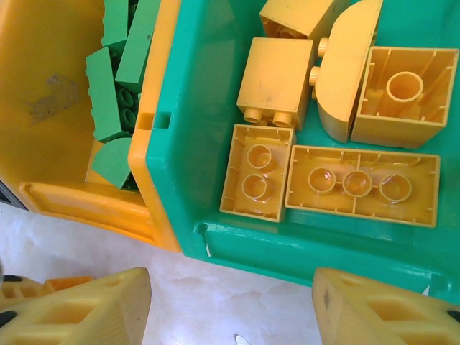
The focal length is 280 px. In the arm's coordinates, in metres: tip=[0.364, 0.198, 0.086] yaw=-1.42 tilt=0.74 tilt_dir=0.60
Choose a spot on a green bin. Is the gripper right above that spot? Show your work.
Green bin: at (195, 108)
Spot straight below the gripper: (262, 268)
Error right in the image ≈ -0.016 m
Error up in the image ≈ 0.065 m
Image right, in the arm's axes = (cos(yaw), sin(yaw)) = (cos(-1.42), sin(-1.42)) = (0.150, -0.989)
Image up, in the arm's axes = (-sin(yaw), cos(yaw)) = (0.989, 0.150)
Move = error right × image right + error up × image up = -0.016 × (0.150, -0.989) + 0.065 × (0.989, 0.150) = (0.062, 0.026) m
Goal = tip + move = (0.364, 0.198) + (0.062, 0.026) = (0.426, 0.224) m
Distance to move = √(0.062² + 0.026²) = 0.067 m
Lined up (within 0.02 m)? 0.067 ≥ 0.02, so no
